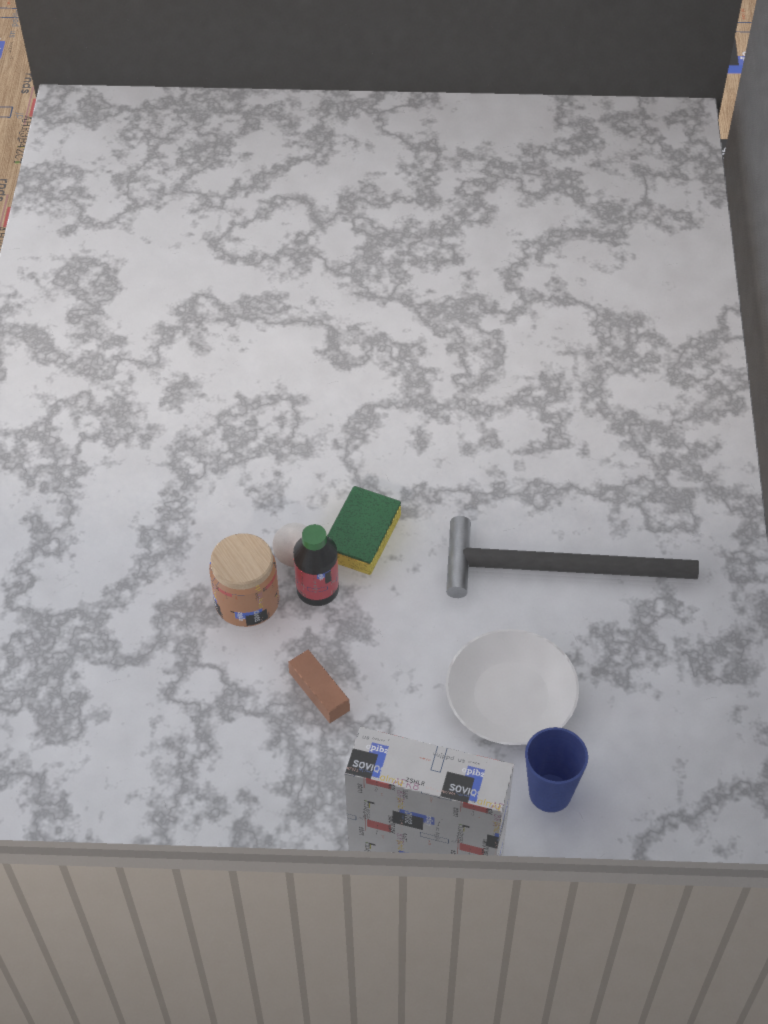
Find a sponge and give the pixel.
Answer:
[364,528]

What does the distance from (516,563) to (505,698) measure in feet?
0.621

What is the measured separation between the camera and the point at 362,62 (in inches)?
105.23

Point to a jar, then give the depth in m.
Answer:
[244,580], 2.049 m

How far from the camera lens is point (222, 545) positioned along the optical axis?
6.822ft

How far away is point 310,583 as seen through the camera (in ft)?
6.901

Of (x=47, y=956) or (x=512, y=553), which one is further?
(x=512, y=553)

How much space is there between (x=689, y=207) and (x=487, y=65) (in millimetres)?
400

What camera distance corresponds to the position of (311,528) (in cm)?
206.8

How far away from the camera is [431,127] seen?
105.03 inches

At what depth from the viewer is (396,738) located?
1.795 metres

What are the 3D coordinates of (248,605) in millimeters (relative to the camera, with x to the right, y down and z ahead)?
(-167, 115, 2081)

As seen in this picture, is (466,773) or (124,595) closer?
(466,773)

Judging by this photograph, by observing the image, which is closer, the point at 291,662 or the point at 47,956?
the point at 47,956

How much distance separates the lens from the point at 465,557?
7.082 feet

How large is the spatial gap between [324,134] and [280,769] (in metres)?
1.110

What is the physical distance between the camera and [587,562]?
7.063ft

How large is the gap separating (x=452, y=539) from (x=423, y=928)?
0.833 m

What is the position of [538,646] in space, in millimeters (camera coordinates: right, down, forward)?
(190, 166, 2087)
